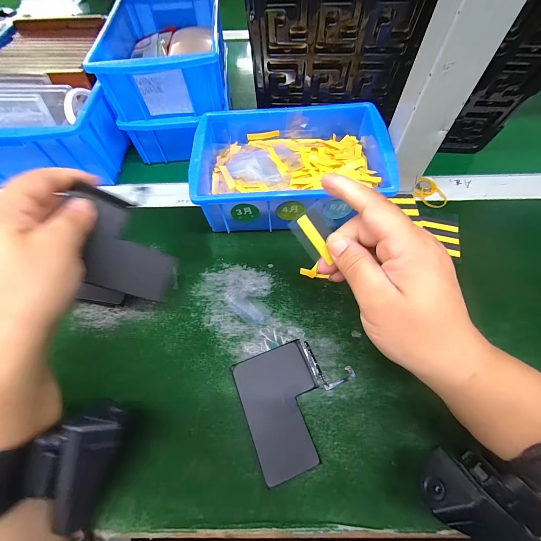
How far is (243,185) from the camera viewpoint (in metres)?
0.292

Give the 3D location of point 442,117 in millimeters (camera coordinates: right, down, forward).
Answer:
(151, -134, 236)

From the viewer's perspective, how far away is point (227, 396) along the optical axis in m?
0.224

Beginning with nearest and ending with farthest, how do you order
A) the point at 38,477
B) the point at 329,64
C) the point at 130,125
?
the point at 38,477, the point at 329,64, the point at 130,125

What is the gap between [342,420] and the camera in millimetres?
212

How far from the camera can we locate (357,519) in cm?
18.3

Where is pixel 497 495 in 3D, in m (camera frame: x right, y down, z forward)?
(0.122, 0.121, 0.145)

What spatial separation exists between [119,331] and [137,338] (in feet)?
0.070

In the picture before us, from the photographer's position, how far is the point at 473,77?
20.9 centimetres

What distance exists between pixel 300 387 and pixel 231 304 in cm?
9.8

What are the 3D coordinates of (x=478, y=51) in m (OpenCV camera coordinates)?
(0.150, -0.157, 0.193)

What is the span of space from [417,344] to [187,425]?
7.13 inches

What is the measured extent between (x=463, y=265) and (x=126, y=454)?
0.349 meters

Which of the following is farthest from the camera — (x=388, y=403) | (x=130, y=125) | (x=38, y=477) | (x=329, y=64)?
(x=130, y=125)

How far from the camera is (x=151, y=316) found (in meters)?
0.261

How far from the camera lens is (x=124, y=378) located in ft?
0.756

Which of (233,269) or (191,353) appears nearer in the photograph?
(191,353)

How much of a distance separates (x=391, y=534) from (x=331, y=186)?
0.234m

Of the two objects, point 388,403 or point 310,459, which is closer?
point 310,459

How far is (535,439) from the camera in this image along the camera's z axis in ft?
0.448

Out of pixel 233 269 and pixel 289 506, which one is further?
pixel 233 269

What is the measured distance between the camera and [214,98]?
0.302 meters

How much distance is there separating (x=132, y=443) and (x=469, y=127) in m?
0.480
